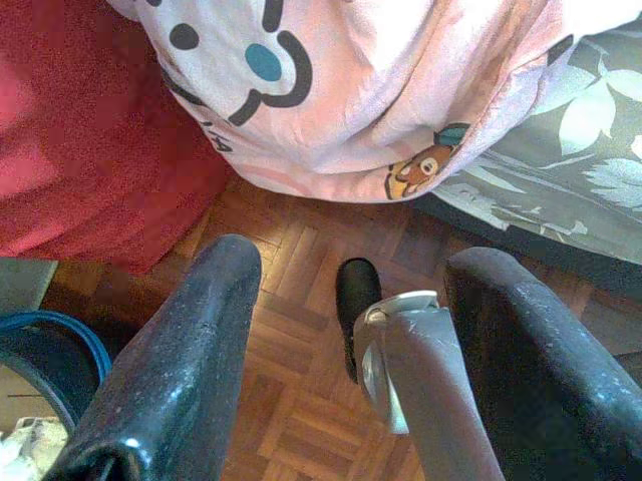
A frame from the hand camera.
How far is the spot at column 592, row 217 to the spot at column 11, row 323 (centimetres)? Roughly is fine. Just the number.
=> 64
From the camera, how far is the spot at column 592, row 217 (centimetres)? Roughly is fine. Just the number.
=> 35
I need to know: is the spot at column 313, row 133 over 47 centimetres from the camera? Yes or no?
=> no
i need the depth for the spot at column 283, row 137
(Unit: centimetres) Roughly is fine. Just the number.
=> 31
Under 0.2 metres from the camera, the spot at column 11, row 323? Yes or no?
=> no
